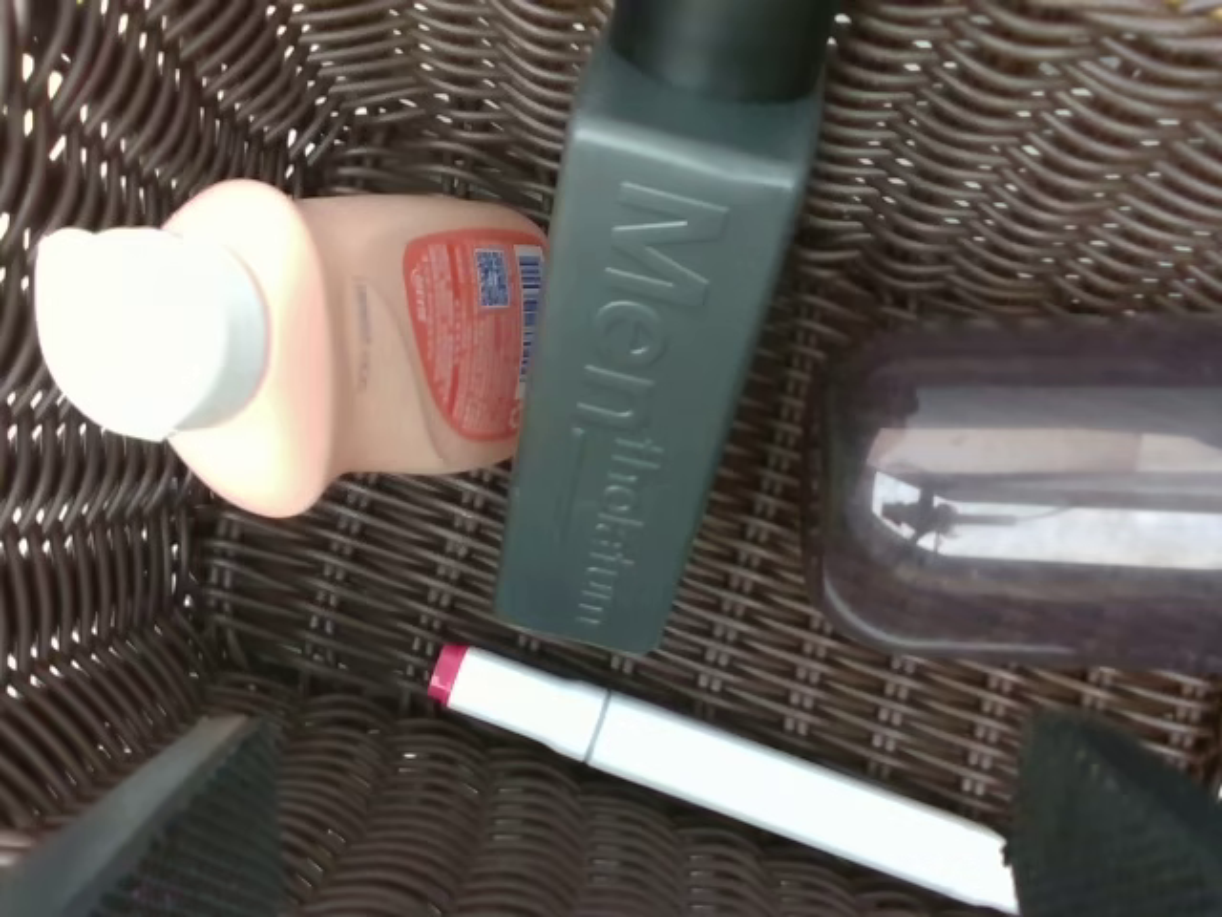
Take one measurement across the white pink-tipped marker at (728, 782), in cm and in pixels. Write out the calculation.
Physical size ~ 1.6 cm
Opposite edges: (718, 811), (744, 739)
Apparent size = sqrt((744 - 718)**2 + (811 - 739)**2) = 77 px
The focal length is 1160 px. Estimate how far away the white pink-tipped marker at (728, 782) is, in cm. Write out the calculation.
Depth = focal length * physical size / apparent size = 1160 * 1.6 / 77 = 24.1 cm
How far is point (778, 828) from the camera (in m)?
0.250
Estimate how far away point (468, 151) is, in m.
0.260
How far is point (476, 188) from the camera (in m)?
0.262
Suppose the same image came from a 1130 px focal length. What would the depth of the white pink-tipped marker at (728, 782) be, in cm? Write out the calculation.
Depth = focal length * physical size / apparent size = 1130 * 1.6 / 77 = 23.5 cm
